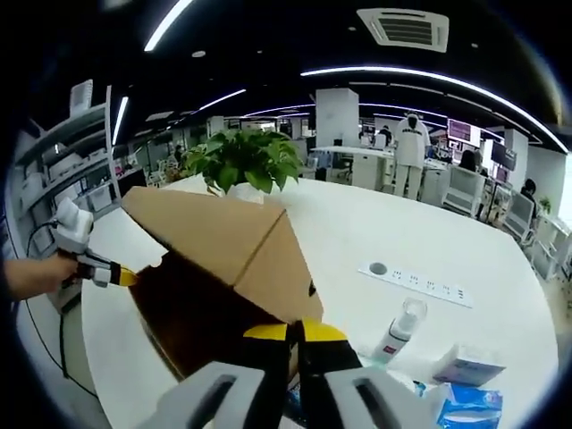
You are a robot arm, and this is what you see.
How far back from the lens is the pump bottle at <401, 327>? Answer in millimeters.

~157mm

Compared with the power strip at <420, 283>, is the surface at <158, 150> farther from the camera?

yes

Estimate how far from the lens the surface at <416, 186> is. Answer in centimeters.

~219.9cm

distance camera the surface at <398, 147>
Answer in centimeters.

~205.9cm

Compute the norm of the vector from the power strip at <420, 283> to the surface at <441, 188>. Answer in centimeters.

~268.4cm

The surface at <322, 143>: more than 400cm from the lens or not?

yes

